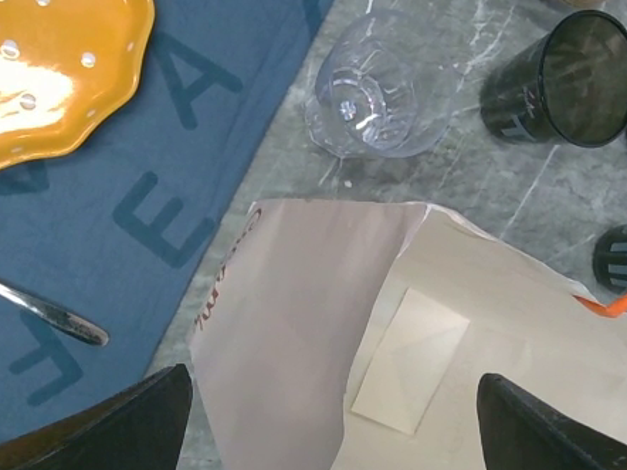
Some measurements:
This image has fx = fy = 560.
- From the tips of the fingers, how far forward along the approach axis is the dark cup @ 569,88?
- Roughly 13.3 inches ahead of the tips.
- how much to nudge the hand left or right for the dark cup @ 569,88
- Probably 6.8 inches to the right.
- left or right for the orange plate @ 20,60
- I'd say left.
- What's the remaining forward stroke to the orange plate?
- 9.4 inches ahead.
